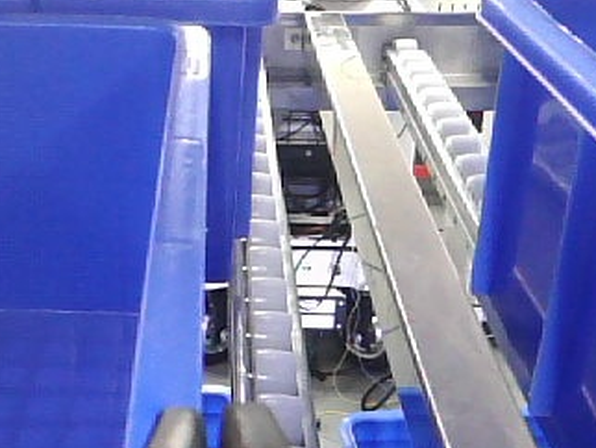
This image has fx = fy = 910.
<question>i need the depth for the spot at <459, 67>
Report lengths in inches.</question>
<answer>Around 39.1 inches.</answer>
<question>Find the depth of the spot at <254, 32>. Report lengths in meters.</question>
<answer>0.461 meters from the camera.</answer>
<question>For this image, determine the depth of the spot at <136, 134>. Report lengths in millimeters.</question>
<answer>Roughly 429 millimeters.</answer>
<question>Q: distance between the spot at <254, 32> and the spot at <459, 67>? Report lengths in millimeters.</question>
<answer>Roughly 571 millimeters.</answer>
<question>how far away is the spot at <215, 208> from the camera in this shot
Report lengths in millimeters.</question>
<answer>About 495 millimeters.</answer>
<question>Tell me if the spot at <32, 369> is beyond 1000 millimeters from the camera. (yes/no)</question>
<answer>no</answer>
